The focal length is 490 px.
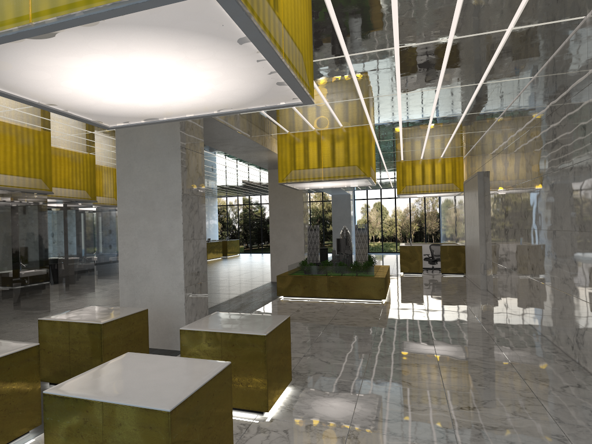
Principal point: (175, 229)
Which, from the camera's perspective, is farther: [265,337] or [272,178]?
[272,178]

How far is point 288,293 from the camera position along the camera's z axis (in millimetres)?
17790

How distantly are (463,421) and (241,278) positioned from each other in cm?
1910

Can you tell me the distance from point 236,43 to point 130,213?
7.16 metres

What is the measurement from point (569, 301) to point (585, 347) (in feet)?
3.58

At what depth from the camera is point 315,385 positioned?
26.3 feet

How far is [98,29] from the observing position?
381cm

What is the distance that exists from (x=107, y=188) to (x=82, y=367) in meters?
17.7

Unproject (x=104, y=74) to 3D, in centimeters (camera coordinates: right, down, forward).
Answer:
(-71, -154, 491)

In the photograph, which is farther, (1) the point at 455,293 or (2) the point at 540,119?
(1) the point at 455,293

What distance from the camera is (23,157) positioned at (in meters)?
15.0

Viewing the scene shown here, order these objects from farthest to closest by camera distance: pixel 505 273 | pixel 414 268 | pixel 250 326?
pixel 414 268
pixel 505 273
pixel 250 326

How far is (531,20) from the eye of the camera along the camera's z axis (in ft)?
26.6

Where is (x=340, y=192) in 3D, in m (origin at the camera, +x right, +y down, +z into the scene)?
(13.45, -3.05, 40.40)

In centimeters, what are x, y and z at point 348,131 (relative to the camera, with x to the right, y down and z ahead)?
(579, -329, 1656)

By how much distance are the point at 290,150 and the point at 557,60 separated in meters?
8.45

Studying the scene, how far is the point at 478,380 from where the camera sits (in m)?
8.12

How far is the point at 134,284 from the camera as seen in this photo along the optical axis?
11.0 m

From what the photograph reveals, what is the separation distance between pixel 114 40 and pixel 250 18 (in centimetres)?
113

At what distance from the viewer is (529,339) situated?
428 inches

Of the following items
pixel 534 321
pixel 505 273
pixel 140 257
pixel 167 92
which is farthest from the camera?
pixel 505 273

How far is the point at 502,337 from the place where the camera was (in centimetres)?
1104

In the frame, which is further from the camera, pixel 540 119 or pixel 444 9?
pixel 540 119
